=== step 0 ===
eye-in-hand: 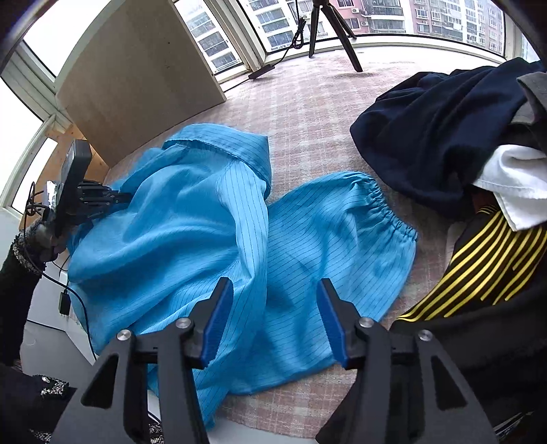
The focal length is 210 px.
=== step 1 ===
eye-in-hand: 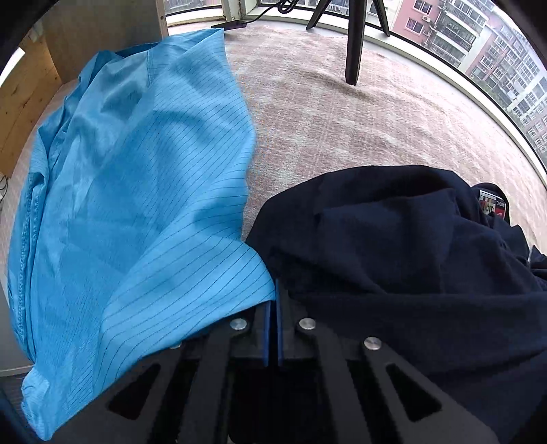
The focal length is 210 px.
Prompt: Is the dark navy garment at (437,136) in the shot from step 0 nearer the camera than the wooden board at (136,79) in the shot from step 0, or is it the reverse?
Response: The dark navy garment

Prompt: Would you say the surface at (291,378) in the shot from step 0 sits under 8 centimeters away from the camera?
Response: No

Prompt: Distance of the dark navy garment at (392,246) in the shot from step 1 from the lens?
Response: 9.5 centimeters

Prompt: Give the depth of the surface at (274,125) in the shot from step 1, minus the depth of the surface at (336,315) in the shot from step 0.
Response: 9.8 centimeters

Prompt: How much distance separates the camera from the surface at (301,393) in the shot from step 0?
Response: 16.3 centimeters

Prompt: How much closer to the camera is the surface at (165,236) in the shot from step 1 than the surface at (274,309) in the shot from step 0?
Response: 10.2 centimeters

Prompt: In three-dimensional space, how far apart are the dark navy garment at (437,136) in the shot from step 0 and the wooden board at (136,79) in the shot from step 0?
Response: 62.7 centimeters

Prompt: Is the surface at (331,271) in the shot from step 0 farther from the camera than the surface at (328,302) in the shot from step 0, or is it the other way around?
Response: The surface at (331,271) in the shot from step 0

